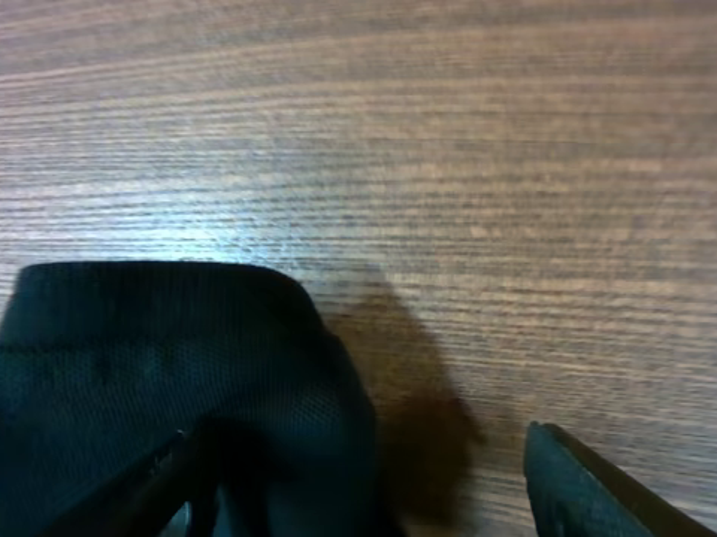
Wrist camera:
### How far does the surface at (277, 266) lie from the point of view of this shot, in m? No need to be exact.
I'd estimate 0.13 meters.

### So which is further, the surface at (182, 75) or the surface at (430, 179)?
I think the surface at (182, 75).

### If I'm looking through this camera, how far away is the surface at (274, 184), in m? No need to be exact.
About 0.14 meters.

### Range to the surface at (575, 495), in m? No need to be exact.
0.07 meters, roughly.

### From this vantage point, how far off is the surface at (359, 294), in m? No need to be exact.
Maybe 0.12 meters.

